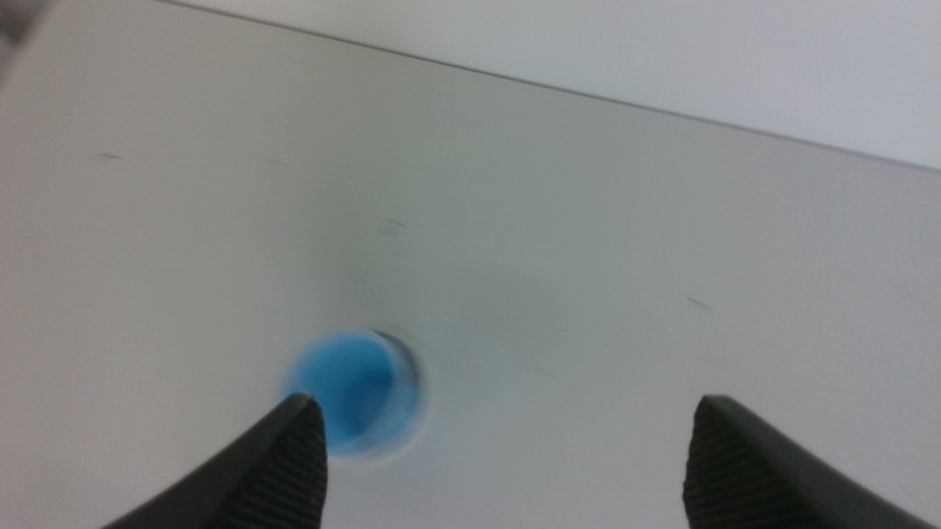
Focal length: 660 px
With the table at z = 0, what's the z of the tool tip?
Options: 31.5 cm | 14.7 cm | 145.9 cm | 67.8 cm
31.5 cm
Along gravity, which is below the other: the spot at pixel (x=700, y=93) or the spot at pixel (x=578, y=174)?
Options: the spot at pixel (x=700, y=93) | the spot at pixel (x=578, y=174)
the spot at pixel (x=578, y=174)
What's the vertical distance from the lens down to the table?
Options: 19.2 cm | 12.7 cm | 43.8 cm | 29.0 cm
43.8 cm
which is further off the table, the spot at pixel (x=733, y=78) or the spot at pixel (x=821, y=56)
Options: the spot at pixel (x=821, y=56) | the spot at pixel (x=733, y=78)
the spot at pixel (x=821, y=56)
